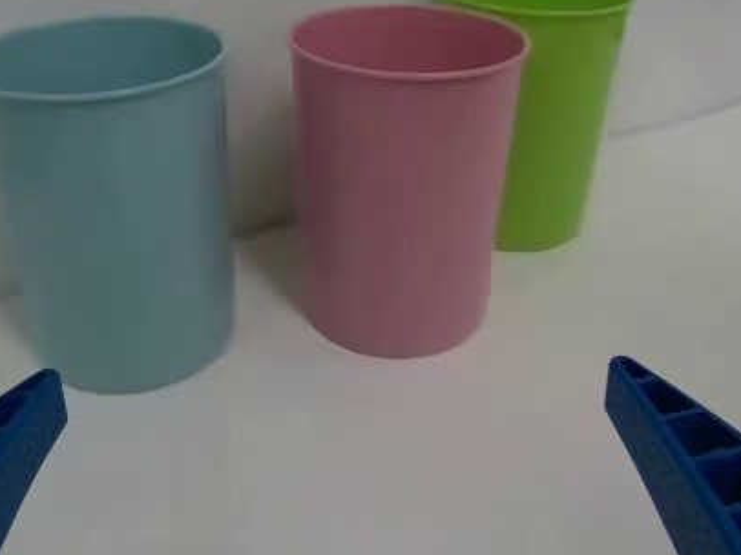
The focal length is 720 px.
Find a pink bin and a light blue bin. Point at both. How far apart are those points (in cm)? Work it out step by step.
Pink bin: pixel (406, 179), depth ≈ 45.5 cm
Light blue bin: pixel (112, 207), depth ≈ 42.7 cm
Difference in the image plane ≈ 17.8 cm
Depth difference = 45.5 - 42.7 = 2.8 cm
Total distance = √(difference in the image plane² + depth difference²) = √(17.8² + 2.8²) = 18.0 cm
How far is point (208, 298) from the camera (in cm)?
50.0
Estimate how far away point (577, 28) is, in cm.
55.2
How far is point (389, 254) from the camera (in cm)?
48.4
